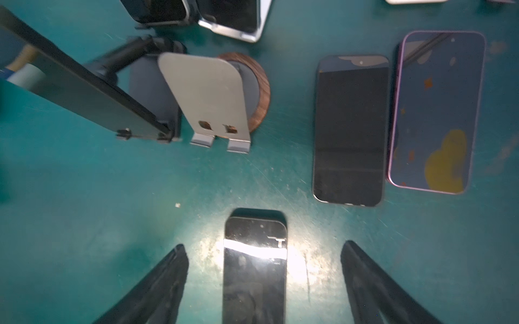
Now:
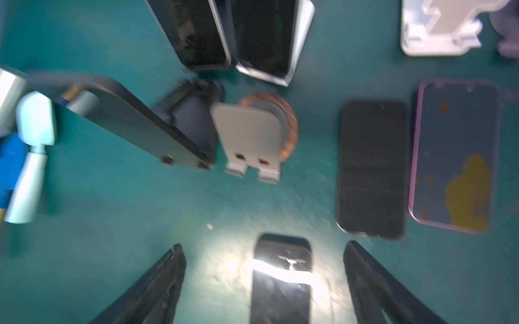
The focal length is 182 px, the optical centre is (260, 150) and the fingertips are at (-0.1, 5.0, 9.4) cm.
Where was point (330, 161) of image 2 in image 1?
[306, 127]
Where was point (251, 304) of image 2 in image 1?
[224, 282]
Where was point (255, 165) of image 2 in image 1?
[223, 134]
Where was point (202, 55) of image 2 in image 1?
[156, 7]
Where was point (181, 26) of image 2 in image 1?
out of view
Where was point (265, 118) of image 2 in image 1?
[221, 68]
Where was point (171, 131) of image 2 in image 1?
[114, 93]
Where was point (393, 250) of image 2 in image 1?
[370, 217]
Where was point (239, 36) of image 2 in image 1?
out of view
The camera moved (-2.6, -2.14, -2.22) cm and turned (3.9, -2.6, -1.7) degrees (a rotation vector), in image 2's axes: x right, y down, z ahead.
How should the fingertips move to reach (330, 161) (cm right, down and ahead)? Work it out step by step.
In image 1: (306, 127)
Lens distortion: small, but non-square pixels can throw off triangulation
Depth by eye ≈ 22.7 cm
Right of the camera = (x − centre x) × depth / focal length = (330 − 260) × 22.7 / 182 = 8.7 cm
Down from the camera = (y − centre y) × depth / focal length = (161 − 150) × 22.7 / 182 = 1.4 cm
From the fingertips = (right, down, depth) − fingertips = (8.7, 1.4, 22.7) − (-0.1, 5.0, 9.4) = (8.8, -3.6, 13.3) cm
Would the fingertips close on that exact spot? no
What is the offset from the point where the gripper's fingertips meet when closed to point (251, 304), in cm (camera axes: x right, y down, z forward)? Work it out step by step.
In image 1: (224, 282)
Lens distortion: small
Without the rotation = (224, 282) rotated by (-3.9, 2.6, 1.7) degrees = (227, 300)
Shift in x = 227 − 251 = -24 px
Pixels from centre = 227 − 260 = -33 px
Depth = (focal length × move right − pixels from centre × move ahead) / shift = (182 × (-2.6) − (-33) × (-2.22)) / (-24) = (-473.2 − 73.26) / (-24) = -546.46 / (-24) = 22.8 cm
Right of the camera ≈ -1.1 cm
Down from the camera ≈ 18.2 cm
From the fingertips = (right, down, depth) − fingertips = (-1.1, 18.2, 22.8) − (-0.1, 5.0, 9.4) = (-1.0, 13.2, 13.4) cm
Would the fingertips close on that exact spot? no
